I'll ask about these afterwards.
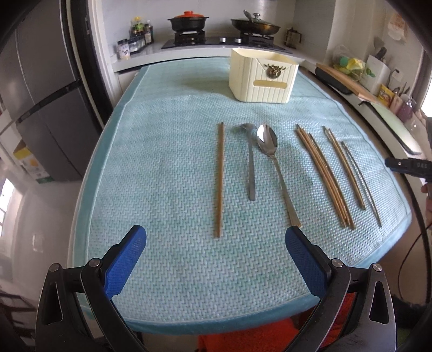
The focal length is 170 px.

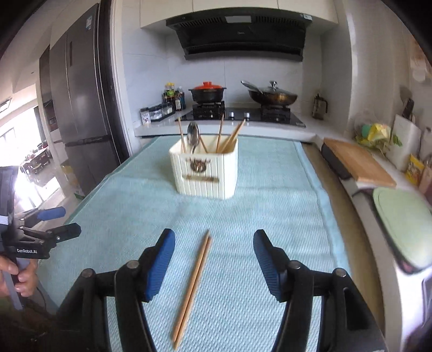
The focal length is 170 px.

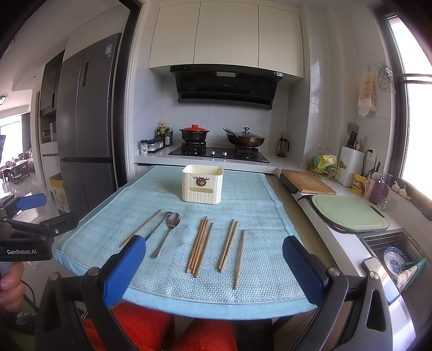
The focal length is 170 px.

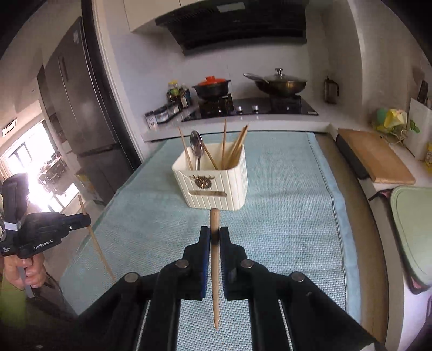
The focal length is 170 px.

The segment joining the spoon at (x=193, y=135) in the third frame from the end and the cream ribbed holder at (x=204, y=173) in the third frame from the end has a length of 13.1 centimetres.
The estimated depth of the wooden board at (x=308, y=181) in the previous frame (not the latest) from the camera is 76.9 centimetres.
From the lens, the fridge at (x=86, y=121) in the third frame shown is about 99.5 centimetres away.
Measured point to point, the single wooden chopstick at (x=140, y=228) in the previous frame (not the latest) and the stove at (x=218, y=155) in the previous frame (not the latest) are 88.4 centimetres apart.
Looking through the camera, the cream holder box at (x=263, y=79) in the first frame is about 34.1 centimetres away.
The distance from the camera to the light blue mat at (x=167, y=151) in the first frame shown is 28.9 centimetres.
